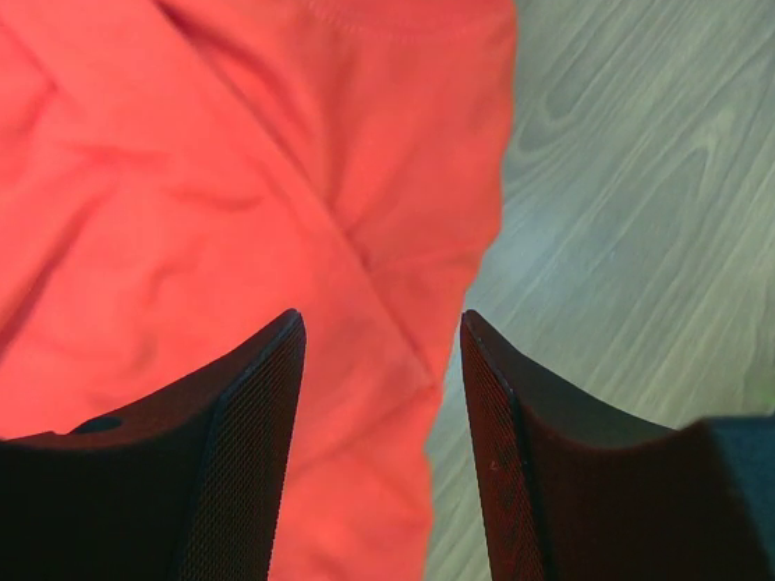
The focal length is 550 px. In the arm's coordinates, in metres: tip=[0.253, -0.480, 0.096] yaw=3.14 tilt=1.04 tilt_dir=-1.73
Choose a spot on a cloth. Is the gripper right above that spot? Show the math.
Cloth: at (229, 120)
Where the gripper would land: (339, 320)
Gap right in the picture ≈ -0.047 m
Gap up in the picture ≈ 0.082 m
Picture right, in the arm's axes = (cos(yaw), sin(yaw)) = (cos(3.14), sin(3.14)) = (-1.000, 0.002)
Picture up, in the arm's axes = (-sin(yaw), cos(yaw)) = (-0.002, -1.000)
Move = gap right · picture right + gap up · picture up = -0.047 · (-1.000, 0.002) + 0.082 · (-0.002, -1.000) = (0.047, -0.082) m
Target = tip + move = (0.253, -0.480) + (0.047, -0.082) = (0.300, -0.562) m
Length of the move = √(0.047² + (-0.082)²) = 0.095 m
Lined up (within 0.02 m)? 0.095 ≥ 0.02, so no
